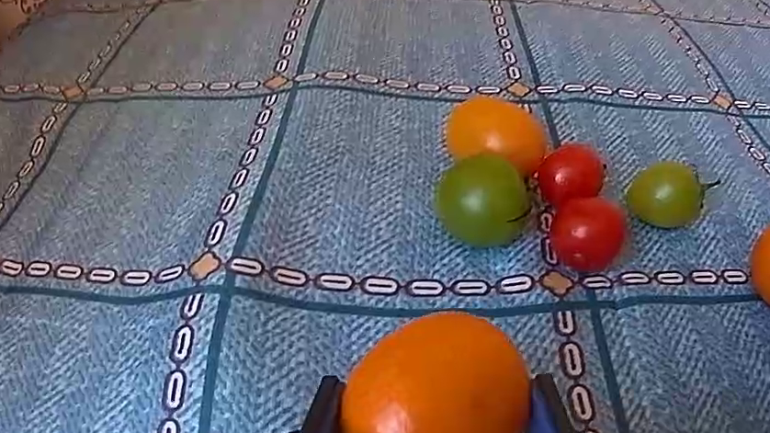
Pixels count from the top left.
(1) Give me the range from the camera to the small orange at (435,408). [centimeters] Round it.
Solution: 10
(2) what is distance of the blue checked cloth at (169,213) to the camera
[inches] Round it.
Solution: 8
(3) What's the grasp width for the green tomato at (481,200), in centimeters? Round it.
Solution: 3
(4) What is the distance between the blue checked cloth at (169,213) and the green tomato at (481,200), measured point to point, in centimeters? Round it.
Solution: 13
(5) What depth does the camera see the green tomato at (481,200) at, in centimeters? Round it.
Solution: 20
